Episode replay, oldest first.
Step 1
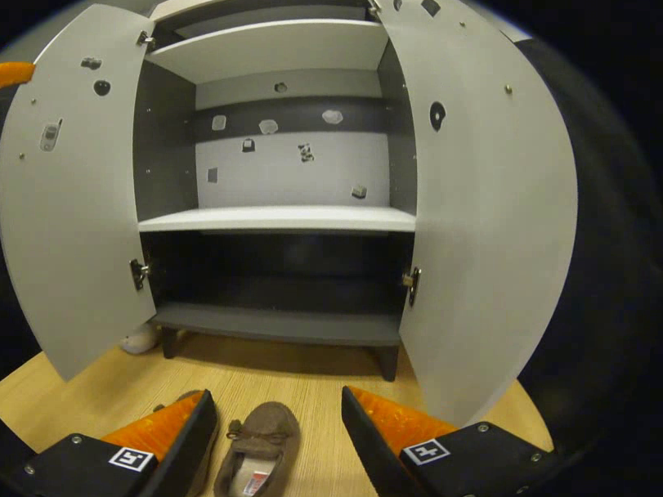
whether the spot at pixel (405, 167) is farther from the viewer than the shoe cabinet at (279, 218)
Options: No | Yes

Yes

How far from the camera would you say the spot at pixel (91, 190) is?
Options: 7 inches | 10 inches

10 inches

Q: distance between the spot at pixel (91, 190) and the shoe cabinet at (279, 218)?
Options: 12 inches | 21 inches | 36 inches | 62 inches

12 inches

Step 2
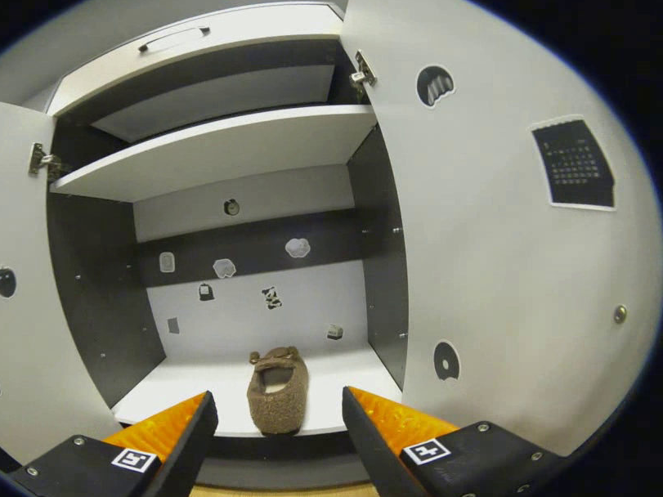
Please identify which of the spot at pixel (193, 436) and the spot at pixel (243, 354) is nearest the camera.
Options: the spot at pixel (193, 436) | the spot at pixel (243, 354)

the spot at pixel (193, 436)

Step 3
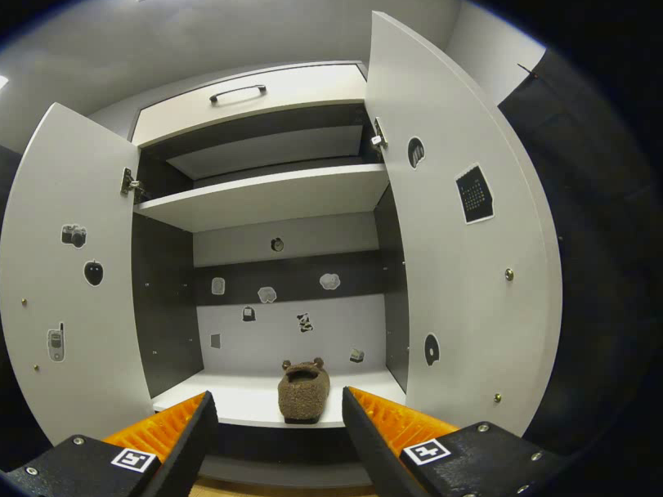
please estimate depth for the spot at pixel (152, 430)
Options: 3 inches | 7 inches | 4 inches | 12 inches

3 inches

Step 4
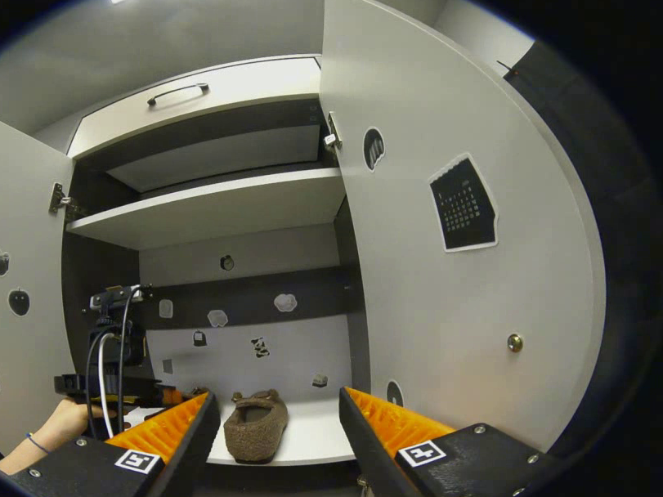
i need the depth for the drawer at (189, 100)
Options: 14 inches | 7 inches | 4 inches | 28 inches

14 inches

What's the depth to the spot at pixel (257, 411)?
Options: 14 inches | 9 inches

14 inches

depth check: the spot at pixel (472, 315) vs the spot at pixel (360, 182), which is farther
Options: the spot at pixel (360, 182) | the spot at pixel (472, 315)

the spot at pixel (360, 182)

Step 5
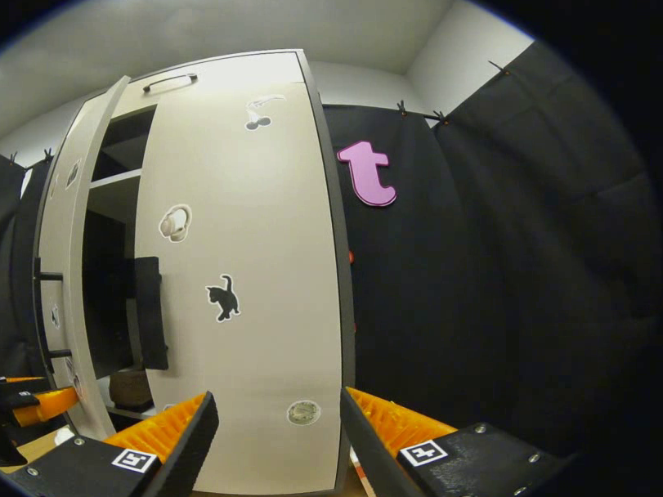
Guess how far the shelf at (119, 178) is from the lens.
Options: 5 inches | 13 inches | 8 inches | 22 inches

13 inches

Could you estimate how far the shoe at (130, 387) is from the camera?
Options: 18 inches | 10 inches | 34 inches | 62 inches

10 inches

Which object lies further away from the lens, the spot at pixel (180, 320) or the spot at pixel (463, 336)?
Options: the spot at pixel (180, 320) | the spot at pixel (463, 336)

the spot at pixel (463, 336)

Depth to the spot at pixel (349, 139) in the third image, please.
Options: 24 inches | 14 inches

24 inches

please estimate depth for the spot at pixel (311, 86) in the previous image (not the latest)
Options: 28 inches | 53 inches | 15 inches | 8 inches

15 inches

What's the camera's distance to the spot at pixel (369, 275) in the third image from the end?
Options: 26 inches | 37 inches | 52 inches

26 inches

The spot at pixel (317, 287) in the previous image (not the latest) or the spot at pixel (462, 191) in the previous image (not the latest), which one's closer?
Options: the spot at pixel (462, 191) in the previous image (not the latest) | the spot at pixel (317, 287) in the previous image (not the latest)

the spot at pixel (462, 191) in the previous image (not the latest)

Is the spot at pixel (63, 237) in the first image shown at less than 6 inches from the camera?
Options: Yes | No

No

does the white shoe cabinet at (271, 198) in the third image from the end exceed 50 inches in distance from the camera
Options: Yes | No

No

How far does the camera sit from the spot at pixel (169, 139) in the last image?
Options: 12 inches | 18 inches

12 inches

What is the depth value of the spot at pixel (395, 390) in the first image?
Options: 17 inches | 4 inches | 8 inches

17 inches

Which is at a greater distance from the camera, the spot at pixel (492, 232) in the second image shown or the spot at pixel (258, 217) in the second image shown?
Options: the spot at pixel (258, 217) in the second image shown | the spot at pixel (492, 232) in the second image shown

the spot at pixel (258, 217) in the second image shown

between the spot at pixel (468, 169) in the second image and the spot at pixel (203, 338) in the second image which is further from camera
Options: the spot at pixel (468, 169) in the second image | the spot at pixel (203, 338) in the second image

the spot at pixel (203, 338) in the second image

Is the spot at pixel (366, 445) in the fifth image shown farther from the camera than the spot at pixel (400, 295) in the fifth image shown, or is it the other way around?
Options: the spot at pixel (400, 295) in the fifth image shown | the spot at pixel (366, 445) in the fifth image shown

the spot at pixel (400, 295) in the fifth image shown

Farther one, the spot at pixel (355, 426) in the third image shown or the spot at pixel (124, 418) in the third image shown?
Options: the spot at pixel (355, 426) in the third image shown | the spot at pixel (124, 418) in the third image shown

the spot at pixel (124, 418) in the third image shown

